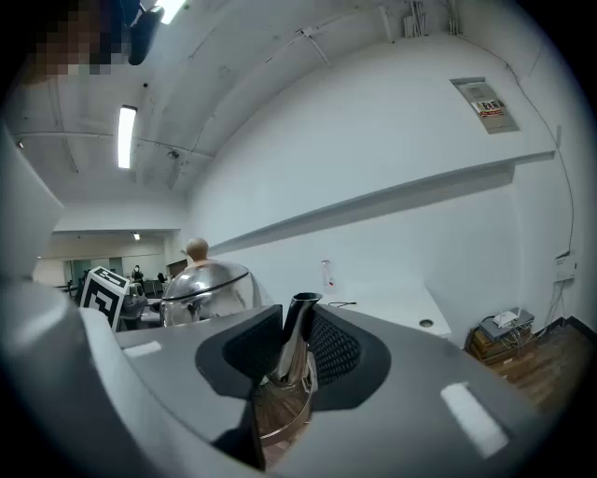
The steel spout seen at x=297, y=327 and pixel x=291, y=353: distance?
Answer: Around 2.5 centimeters
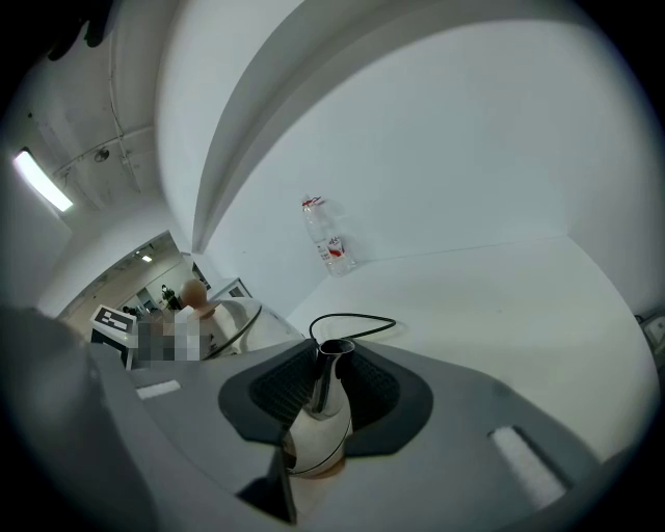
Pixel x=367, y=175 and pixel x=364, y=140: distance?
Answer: Around 9.3 centimeters
